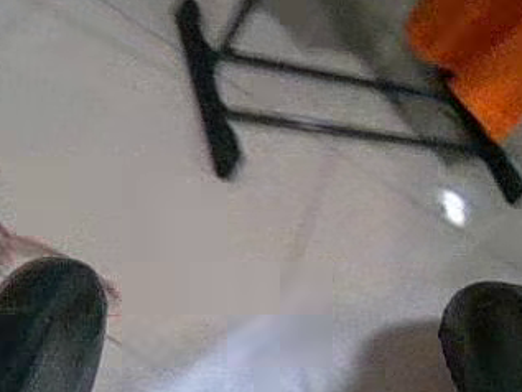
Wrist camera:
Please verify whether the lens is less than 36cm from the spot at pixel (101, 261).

No.

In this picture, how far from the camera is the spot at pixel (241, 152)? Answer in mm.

1047mm.

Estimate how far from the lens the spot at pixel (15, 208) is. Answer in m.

0.832m.

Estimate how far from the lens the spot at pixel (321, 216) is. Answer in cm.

107.1cm.

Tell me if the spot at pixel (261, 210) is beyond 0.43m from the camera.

Yes.

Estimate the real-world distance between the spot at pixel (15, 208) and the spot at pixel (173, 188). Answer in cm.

22.8cm.

